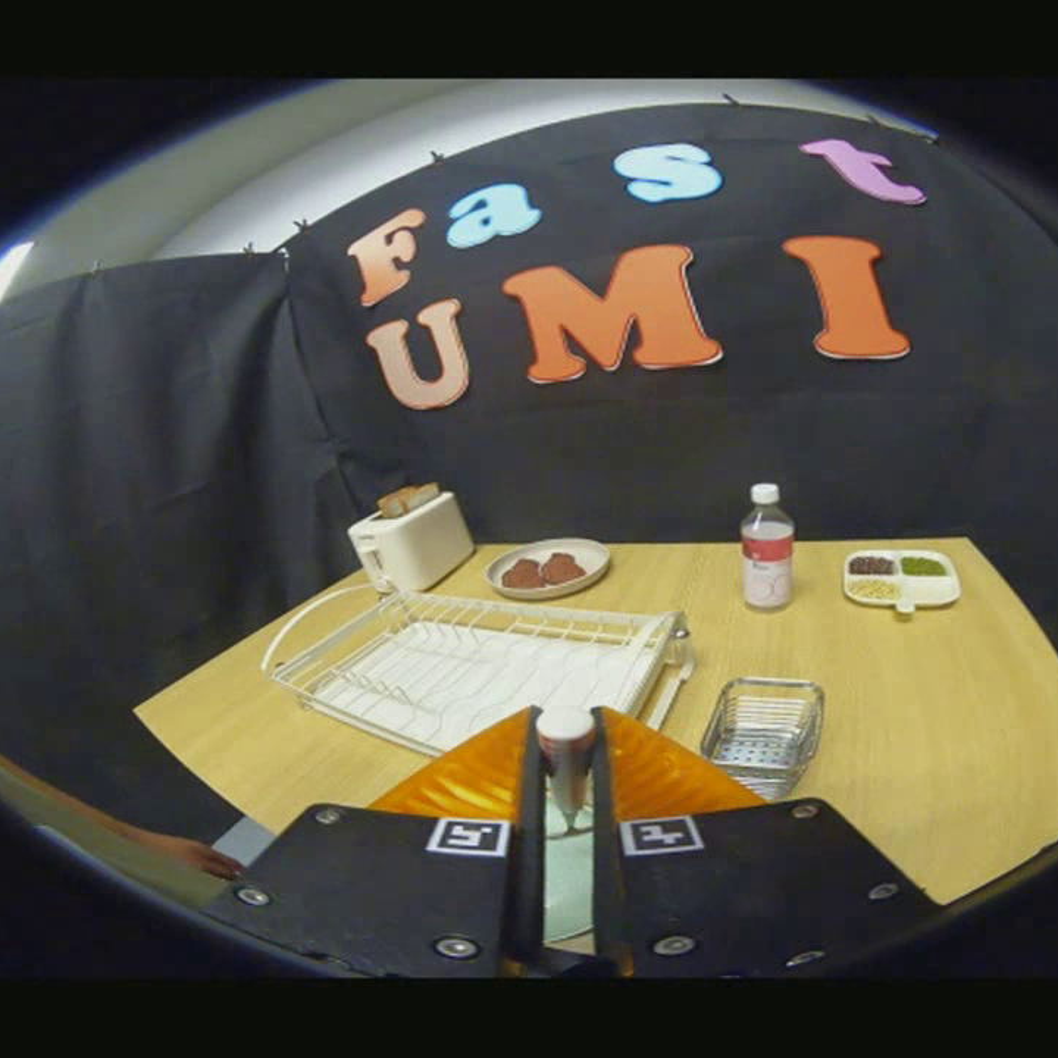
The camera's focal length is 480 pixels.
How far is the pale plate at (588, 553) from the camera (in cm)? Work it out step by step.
True size ≈ 19.9 cm
Opposite edges: (489, 584), (609, 554)
Apparent size = √((609 - 489)² + (584 - 554)²) = 124 px
Depth = focal length × true size / apparent size = 480 × 19.9 / 124 = 77.0 cm
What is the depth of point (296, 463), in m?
1.093
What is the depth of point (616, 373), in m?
0.743
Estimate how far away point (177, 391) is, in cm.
83.2
